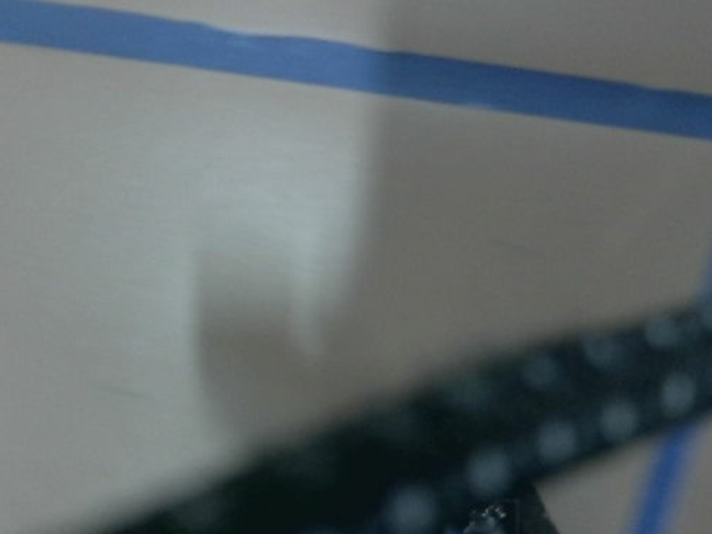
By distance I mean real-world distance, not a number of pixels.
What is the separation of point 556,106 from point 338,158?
0.179 ft

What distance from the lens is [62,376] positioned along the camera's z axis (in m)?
0.18

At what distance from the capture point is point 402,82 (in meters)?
0.16

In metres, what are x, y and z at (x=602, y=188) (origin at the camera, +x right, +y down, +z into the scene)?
(0.061, -0.020, 0.166)

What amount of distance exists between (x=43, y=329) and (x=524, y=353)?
12.6cm

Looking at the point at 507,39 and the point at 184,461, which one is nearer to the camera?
the point at 507,39

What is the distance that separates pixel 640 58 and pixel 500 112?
36 mm

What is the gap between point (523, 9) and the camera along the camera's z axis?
15.8cm

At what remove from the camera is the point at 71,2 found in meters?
0.16

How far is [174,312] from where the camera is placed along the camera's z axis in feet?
0.57

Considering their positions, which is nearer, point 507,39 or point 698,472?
point 507,39

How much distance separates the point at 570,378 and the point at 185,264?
4.09 inches

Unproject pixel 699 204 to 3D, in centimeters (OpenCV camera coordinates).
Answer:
(8.7, -1.6, 16.7)

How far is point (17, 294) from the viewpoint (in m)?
0.17

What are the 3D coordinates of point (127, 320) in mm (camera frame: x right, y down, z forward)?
(-59, 14, 173)

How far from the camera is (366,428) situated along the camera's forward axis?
6.72 inches

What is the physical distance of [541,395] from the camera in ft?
0.55

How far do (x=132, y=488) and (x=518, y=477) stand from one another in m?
0.10

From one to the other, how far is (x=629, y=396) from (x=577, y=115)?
73 millimetres

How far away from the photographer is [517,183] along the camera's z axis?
6.54 inches
